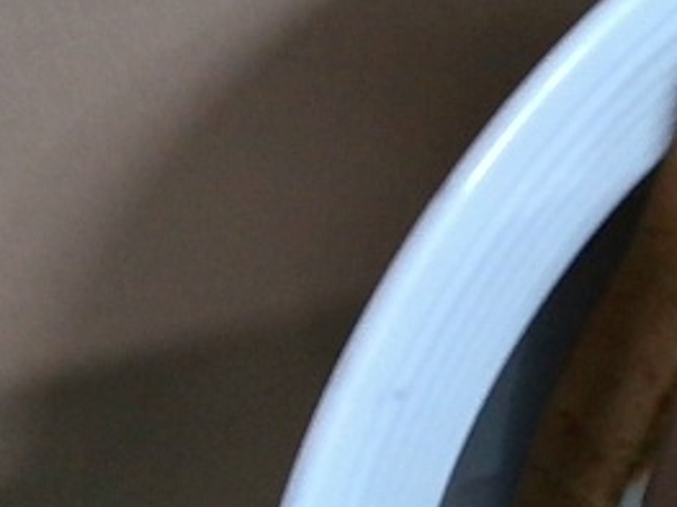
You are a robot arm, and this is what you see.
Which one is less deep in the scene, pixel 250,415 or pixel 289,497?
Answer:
Pixel 289,497.
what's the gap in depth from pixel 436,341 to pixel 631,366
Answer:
Approx. 2.2 centimeters.
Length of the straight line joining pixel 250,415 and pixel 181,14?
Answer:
Approx. 6.8 centimeters.
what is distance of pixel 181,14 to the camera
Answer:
Approx. 14.1 centimeters.
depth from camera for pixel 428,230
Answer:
Approx. 10.6 centimeters.
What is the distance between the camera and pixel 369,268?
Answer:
Approx. 16.9 centimeters.
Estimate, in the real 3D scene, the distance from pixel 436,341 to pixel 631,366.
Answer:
Approx. 3.7 centimeters.
